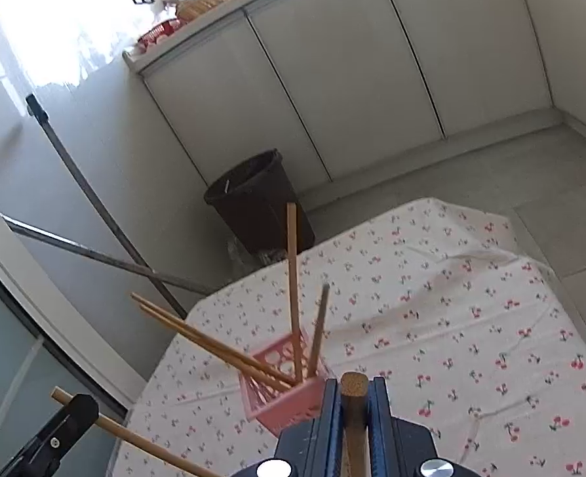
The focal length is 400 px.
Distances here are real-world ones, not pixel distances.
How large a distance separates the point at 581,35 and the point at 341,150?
0.821 meters

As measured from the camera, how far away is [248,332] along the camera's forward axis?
0.576 metres

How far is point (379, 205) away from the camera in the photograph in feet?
4.167

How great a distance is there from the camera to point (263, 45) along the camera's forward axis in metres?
1.140

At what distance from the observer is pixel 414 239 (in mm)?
557

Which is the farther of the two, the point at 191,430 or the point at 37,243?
the point at 37,243

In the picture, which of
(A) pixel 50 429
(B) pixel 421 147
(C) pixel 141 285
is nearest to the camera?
(A) pixel 50 429

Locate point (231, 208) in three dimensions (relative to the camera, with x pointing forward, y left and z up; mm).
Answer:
(1135, 176, 87)

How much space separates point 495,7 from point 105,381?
1358 millimetres

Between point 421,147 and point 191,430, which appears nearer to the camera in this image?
point 191,430

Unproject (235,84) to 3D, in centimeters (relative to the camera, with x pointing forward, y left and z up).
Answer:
(121.3, 19.2, 48.7)

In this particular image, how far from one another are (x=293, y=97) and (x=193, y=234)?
1.712ft

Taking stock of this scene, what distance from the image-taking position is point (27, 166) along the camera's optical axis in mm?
715

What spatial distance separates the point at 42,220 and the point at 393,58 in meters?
1.025

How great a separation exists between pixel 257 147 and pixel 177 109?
0.304m

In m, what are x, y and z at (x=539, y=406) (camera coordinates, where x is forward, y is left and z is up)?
(0.277, -0.209, -0.140)

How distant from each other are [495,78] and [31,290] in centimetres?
131.3

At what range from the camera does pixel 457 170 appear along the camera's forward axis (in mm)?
1224

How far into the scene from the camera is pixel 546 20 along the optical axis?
34.41 inches

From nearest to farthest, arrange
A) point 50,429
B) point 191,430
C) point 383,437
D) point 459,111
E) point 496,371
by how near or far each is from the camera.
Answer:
point 383,437 → point 50,429 → point 496,371 → point 191,430 → point 459,111

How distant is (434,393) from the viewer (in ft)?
1.143

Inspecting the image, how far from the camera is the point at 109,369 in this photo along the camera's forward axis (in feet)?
2.013

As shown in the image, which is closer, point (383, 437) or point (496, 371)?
point (383, 437)
